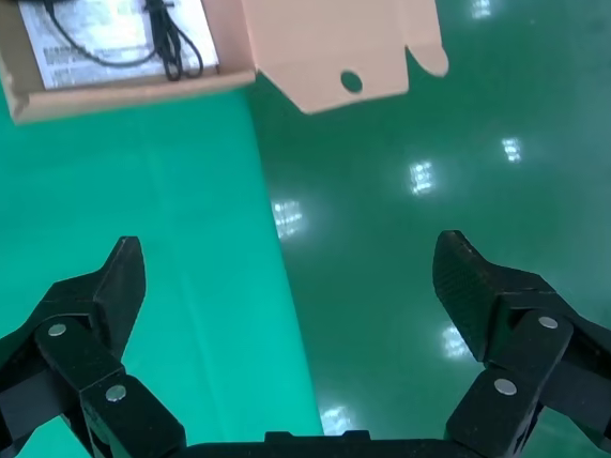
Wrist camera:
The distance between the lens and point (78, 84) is 32 centimeters.
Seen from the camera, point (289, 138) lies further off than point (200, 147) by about 6 centimeters.
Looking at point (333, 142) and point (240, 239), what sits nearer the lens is point (240, 239).
